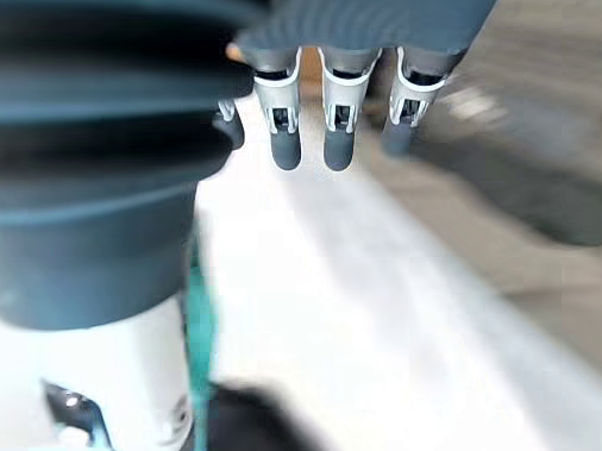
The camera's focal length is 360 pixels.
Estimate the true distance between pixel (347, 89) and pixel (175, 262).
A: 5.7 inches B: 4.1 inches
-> B
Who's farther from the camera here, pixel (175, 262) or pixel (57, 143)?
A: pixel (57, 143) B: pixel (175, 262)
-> B
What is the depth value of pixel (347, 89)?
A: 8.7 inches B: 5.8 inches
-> B
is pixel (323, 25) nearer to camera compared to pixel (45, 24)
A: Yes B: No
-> B
